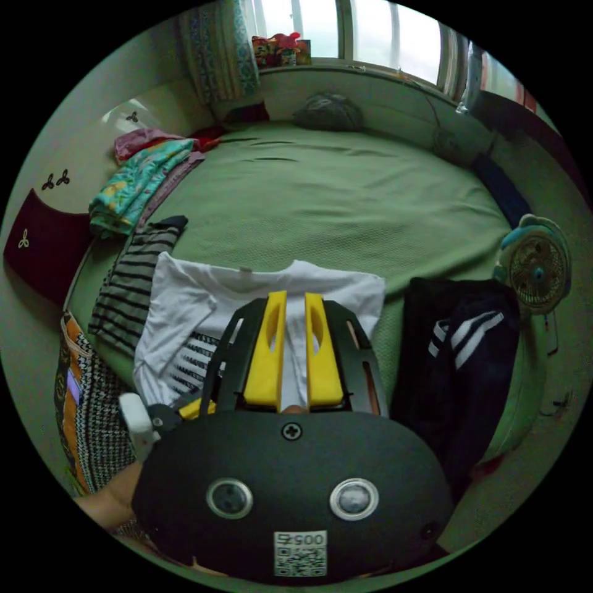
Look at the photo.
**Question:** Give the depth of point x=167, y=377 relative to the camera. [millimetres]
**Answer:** 281mm.

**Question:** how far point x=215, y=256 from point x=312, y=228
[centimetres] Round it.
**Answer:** 23cm.

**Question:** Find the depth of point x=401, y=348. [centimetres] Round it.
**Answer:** 26cm.

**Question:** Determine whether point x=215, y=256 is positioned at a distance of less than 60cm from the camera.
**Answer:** Yes.

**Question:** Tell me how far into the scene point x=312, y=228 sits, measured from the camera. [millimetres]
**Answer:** 377mm.

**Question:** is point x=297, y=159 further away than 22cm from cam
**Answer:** Yes.

